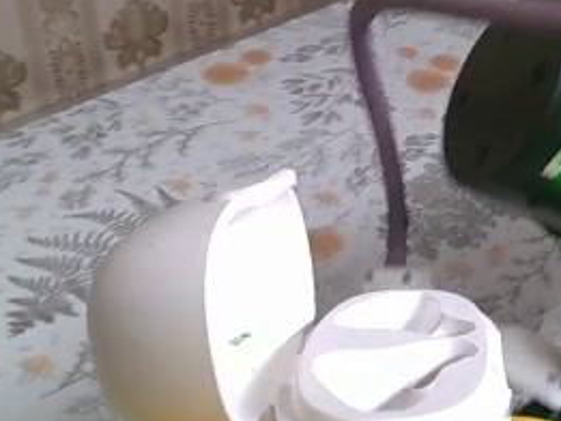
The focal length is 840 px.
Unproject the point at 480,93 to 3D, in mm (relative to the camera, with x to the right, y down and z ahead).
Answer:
(56, -33, 229)

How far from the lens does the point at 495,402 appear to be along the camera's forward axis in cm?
7.1

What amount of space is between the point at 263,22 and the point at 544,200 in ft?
2.286

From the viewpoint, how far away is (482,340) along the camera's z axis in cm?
8.0

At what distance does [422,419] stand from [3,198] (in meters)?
0.592

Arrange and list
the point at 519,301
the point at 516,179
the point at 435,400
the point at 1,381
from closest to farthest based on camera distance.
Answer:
the point at 435,400 < the point at 516,179 < the point at 1,381 < the point at 519,301

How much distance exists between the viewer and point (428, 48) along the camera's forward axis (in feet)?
2.613

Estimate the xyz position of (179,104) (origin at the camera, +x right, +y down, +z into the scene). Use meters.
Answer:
(-0.083, -0.090, 0.716)

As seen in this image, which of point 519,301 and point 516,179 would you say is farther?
point 519,301

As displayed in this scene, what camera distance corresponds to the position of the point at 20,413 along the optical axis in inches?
18.56

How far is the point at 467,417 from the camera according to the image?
0.219 ft

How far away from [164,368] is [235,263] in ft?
0.040

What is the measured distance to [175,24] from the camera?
31.42 inches

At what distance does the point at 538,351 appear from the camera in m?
0.275

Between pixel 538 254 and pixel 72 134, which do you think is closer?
pixel 538 254

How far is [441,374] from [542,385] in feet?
0.642

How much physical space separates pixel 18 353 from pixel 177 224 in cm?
46.2

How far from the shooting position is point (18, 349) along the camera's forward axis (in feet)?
1.665

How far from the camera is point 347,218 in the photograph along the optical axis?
0.595 metres

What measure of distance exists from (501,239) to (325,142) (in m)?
0.169

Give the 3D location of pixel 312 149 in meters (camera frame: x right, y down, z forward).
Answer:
(0.027, -0.049, 0.662)

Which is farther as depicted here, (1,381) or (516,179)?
(1,381)

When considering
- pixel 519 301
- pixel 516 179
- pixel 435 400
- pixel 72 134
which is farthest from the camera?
pixel 72 134
